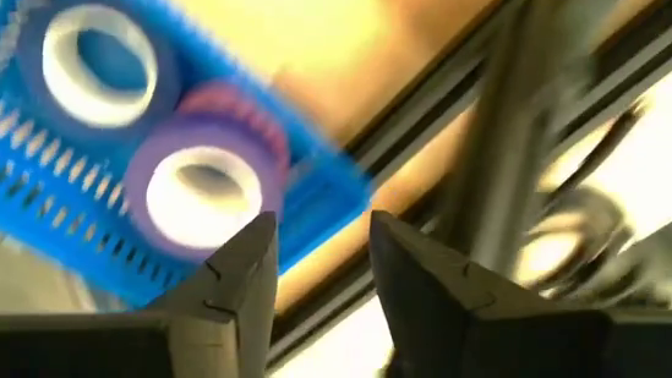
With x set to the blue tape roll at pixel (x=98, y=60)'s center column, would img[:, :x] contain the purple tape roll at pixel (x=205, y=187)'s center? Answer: No
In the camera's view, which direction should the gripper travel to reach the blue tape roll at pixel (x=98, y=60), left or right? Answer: Left
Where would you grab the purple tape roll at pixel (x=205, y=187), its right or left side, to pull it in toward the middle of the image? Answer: Right
